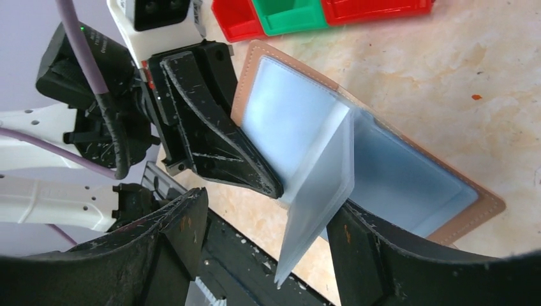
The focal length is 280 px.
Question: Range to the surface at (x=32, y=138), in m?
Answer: 0.273

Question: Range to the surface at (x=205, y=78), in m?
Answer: 0.208

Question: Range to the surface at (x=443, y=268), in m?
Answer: 0.048

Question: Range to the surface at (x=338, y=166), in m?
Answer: 0.125

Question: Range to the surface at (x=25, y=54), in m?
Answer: 0.584

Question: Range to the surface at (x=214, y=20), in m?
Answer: 0.646

